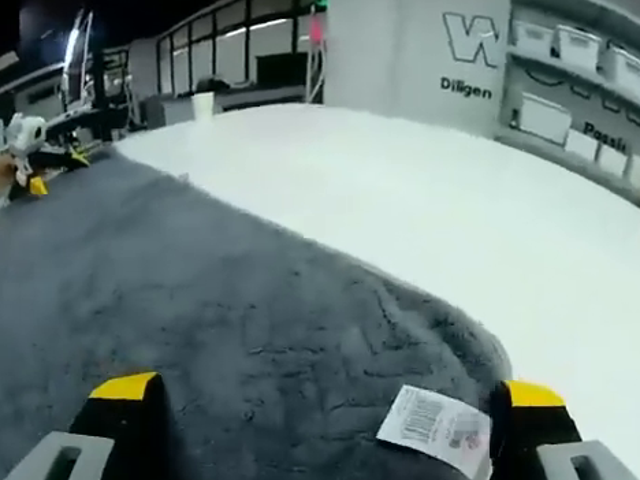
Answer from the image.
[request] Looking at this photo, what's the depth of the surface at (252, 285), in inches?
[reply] 6.7 in
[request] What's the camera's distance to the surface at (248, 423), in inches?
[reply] 3.9 in
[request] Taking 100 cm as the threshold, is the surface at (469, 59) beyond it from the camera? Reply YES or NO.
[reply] YES
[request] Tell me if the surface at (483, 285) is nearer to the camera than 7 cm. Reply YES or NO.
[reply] NO
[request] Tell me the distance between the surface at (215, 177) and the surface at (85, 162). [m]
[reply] 0.361 m
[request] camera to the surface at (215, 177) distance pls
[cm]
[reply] 34.1 cm
